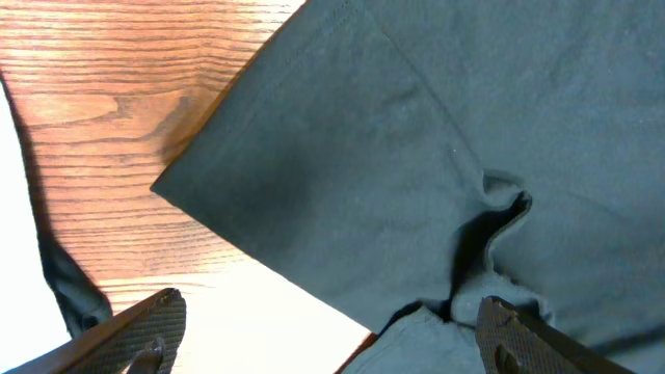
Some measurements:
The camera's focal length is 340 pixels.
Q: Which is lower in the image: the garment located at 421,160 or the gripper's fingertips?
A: The gripper's fingertips are lower in the image.
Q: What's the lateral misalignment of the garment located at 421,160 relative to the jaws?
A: Just about 6.0 centimeters to the right.
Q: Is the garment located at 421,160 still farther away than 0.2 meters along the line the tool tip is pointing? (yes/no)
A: no
